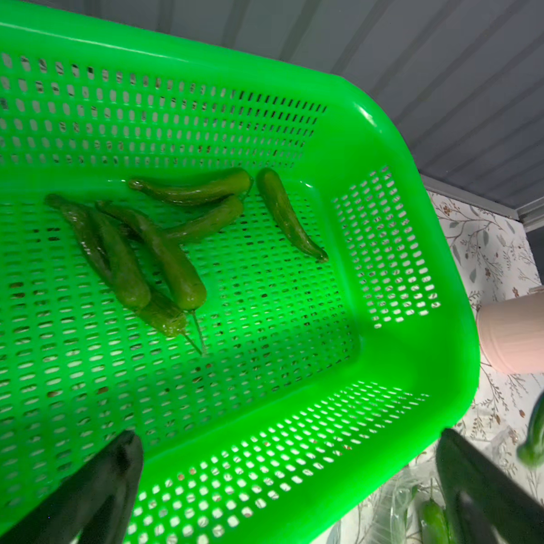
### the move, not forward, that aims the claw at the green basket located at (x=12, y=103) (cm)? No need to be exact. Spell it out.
Fifteen centimetres left and nine centimetres up.

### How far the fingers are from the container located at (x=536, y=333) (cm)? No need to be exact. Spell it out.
Thirty-nine centimetres.

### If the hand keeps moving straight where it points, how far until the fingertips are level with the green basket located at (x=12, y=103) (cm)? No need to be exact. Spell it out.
Thirteen centimetres.

